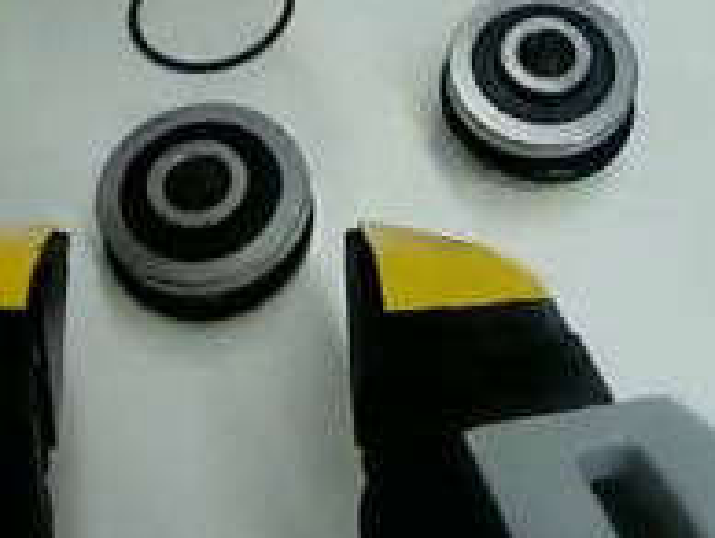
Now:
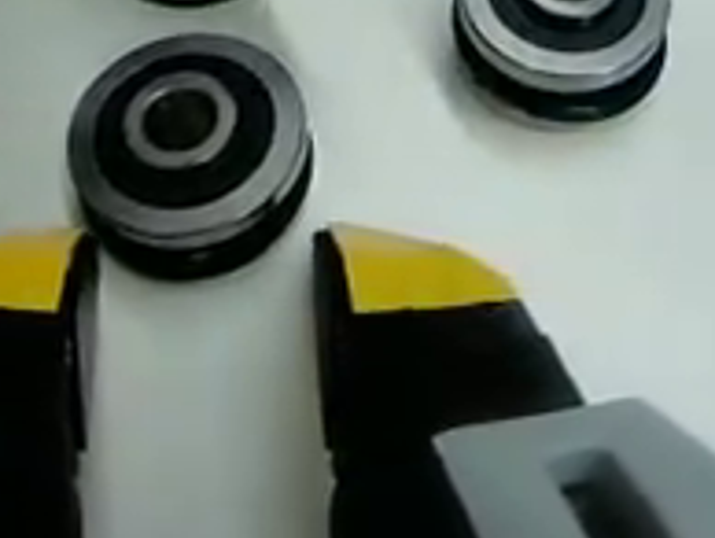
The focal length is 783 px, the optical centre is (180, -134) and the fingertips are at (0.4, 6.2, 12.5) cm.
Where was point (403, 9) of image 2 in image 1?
[397, 73]
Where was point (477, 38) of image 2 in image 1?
[462, 110]
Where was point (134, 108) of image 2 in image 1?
[156, 172]
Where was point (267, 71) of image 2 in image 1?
[274, 139]
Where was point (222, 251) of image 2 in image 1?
[235, 297]
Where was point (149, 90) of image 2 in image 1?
[169, 155]
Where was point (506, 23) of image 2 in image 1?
[489, 97]
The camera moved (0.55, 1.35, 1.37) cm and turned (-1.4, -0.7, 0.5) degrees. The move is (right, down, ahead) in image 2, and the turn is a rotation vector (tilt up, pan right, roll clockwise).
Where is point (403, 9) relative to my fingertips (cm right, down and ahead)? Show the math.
Match in image 1: (397, 73)
Lens distortion: too large to triangulate
Estimated depth ≈ 16.0 cm
Right of the camera ≈ 4.7 cm
Down from the camera ≈ 3.0 cm
From the fingertips = (right, down, depth) - fingertips = (4.7, 3.0, 16.0) - (0.4, 6.2, 12.5) = (4.3, -3.2, 3.5) cm
Between the fingers? no
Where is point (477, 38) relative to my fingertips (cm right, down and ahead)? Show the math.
Match in image 1: (462, 110)
Lens distortion: too large to triangulate
Estimated depth ≈ 13.2 cm
Right of the camera ≈ 5.4 cm
Down from the camera ≈ 3.1 cm
From the fingertips = (right, down, depth) - fingertips = (5.4, 3.1, 13.2) - (0.4, 6.2, 12.5) = (5.0, -3.1, 0.7) cm
Between the fingers? no
